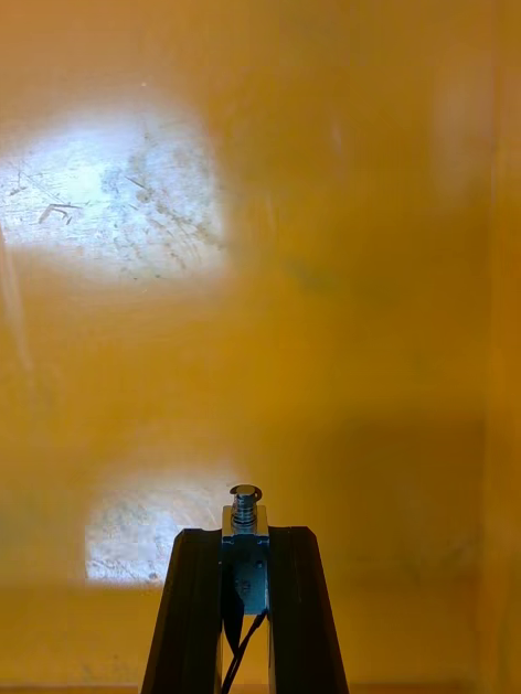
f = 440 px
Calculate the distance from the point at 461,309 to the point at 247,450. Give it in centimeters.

8.3 centimetres

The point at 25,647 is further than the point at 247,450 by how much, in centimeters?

3.3 centimetres

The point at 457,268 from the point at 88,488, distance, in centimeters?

14.7 centimetres

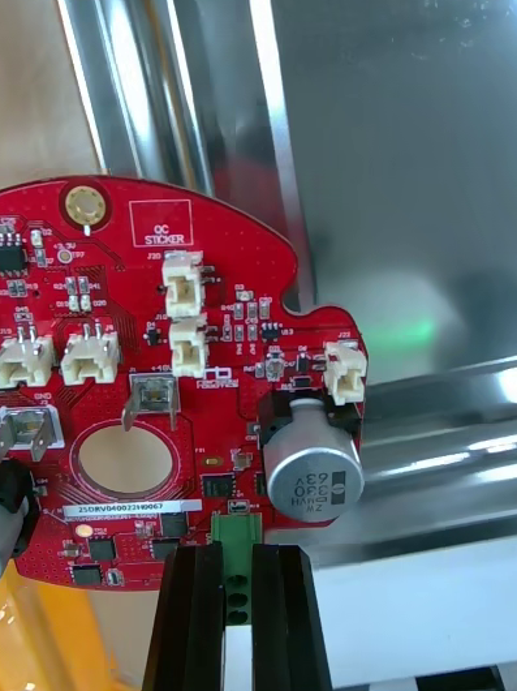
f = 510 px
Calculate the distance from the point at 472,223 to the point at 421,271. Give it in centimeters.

2.4 centimetres

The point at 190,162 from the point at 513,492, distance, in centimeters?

17.1 centimetres

